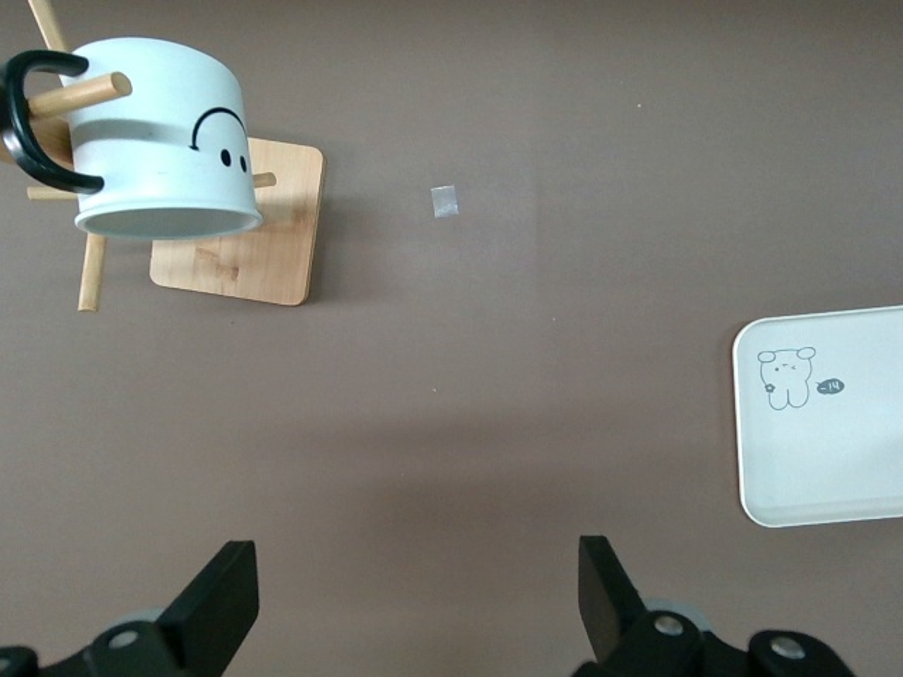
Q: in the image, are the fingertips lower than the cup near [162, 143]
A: yes
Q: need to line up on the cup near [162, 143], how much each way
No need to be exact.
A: left 14 centimeters, up 15 centimeters
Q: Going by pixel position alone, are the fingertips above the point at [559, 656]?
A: yes
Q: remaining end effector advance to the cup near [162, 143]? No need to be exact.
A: 12 centimeters
